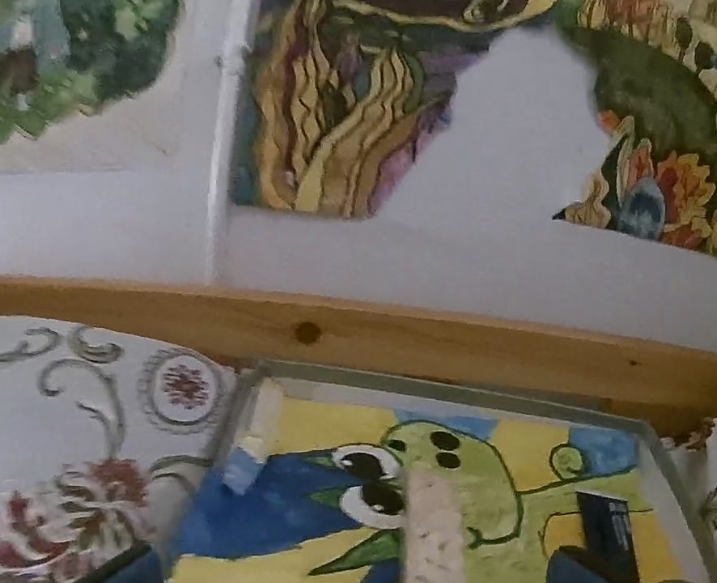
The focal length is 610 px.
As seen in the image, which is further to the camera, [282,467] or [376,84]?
[376,84]

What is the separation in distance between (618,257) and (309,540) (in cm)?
38.7

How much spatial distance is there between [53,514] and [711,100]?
64.8 cm

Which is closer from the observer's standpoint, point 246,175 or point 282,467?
point 282,467

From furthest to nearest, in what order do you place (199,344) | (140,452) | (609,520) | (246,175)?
(246,175) → (199,344) → (609,520) → (140,452)

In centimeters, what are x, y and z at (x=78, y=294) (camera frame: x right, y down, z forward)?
(-23.7, -0.5, 47.1)

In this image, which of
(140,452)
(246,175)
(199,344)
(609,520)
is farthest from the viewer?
(246,175)

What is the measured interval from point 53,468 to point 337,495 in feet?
0.636

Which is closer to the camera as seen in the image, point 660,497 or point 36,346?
point 36,346

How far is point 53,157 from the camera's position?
514 millimetres

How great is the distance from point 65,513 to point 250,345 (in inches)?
8.56

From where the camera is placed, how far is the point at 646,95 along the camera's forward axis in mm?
504

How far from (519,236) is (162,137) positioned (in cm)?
33.5

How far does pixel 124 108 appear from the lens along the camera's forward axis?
1.664 ft

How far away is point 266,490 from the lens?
0.394 m

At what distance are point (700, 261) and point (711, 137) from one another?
5.06 inches

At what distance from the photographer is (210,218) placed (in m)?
0.528

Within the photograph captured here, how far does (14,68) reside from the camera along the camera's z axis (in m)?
0.494

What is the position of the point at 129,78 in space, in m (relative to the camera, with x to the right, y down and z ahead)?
(-0.206, -0.204, 0.501)

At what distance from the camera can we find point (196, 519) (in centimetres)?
31.6

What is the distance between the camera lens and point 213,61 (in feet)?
1.637

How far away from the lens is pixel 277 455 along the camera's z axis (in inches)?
16.87

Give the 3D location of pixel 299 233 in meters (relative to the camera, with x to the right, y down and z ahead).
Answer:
(-0.052, -0.053, 0.536)
